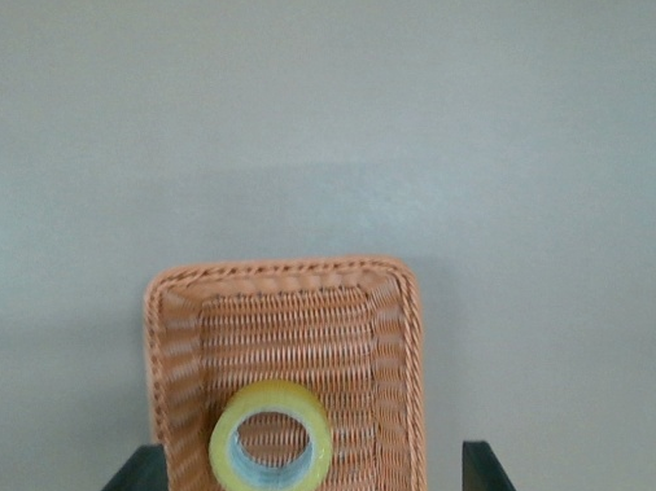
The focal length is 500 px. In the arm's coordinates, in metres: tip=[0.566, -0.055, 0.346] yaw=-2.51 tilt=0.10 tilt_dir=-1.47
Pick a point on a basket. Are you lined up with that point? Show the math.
Basket: at (328, 325)
Going straight down, the gripper lands at: (316, 319)
Error right in the image ≈ 0.012 m
Error up in the image ≈ -0.007 m
Image right, in the arm's axes = (cos(yaw), sin(yaw)) = (cos(-2.51), sin(-2.51)) = (-0.807, -0.590)
Image up, in the arm's axes = (-sin(yaw), cos(yaw)) = (0.590, -0.807)
Move = error right * image right + error up * image up = 0.012 * (-0.807, -0.590) + (-0.007) * (0.590, -0.807) = (-0.014, -0.001) m
Target = tip + move = (0.566, -0.055) + (-0.014, -0.001) = (0.552, -0.056) m
Length of the move = sqrt((-0.014)^2 + (-0.001)^2) = 0.014 m
Lined up (within 0.02 m)? 0.014 < 0.02, so yes
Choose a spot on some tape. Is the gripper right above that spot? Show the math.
Tape: at (262, 486)
Going straight down, the gripper lands at: (316, 319)
Error right in the image ≈ -0.053 m
Error up in the image ≈ -0.152 m
Image right, in the arm's axes = (cos(yaw), sin(yaw)) = (cos(-2.51), sin(-2.51)) = (-0.807, -0.590)
Image up, in the arm's axes = (-sin(yaw), cos(yaw)) = (0.590, -0.807)
Move = error right * image right + error up * image up = -0.053 * (-0.807, -0.590) + (-0.152) * (0.590, -0.807) = (-0.047, 0.154) m
Target = tip + move = (0.566, -0.055) + (-0.047, 0.154) = (0.519, 0.099) m
Length of the move = sqrt((-0.047)^2 + 0.154^2) = 0.161 m
Lined up (within 0.02 m)? 0.161 >= 0.02, so no
